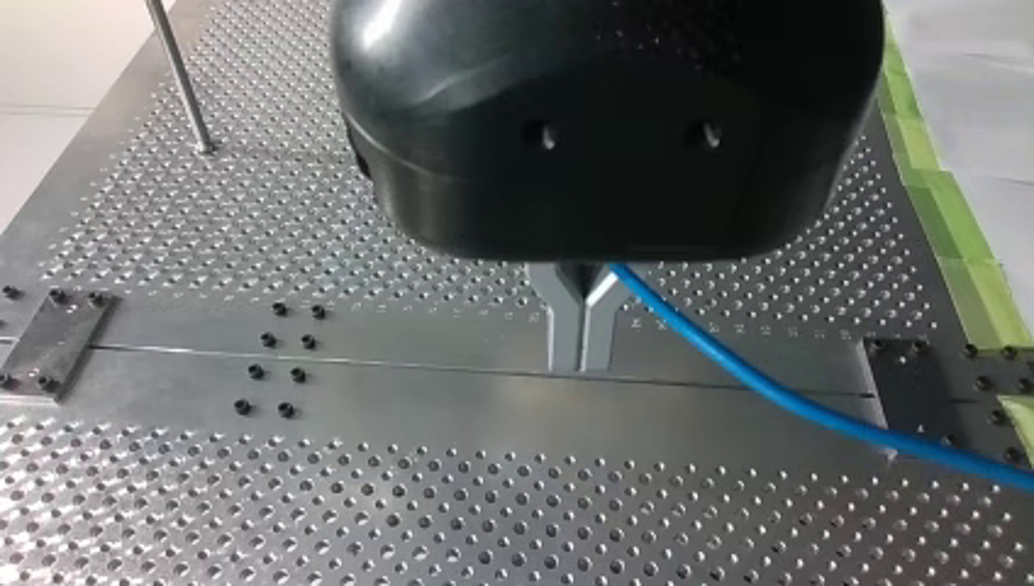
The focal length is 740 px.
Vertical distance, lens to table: 17 in.
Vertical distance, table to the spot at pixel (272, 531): 0 in.
